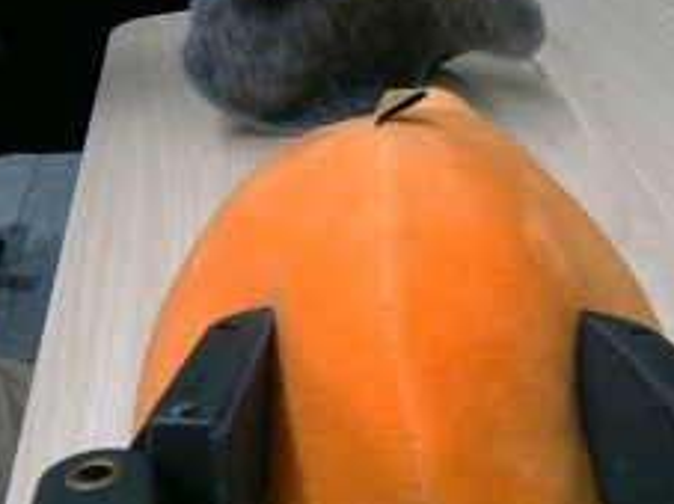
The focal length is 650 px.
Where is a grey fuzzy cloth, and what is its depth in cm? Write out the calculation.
Position in the image: (325, 31)
Opposite edges: (185, 44), (538, 44)
Size in pixels = 538 - 185 = 353 px
True size: about 18.0 cm
Distance from the camera = focal length * true size / size in pixels = 650 * 18.0 / 353 = 33.1 cm
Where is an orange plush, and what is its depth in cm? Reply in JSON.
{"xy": [426, 259], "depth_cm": 9.1}
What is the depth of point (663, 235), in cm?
26.6
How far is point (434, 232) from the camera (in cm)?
9.4
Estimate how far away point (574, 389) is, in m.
0.09
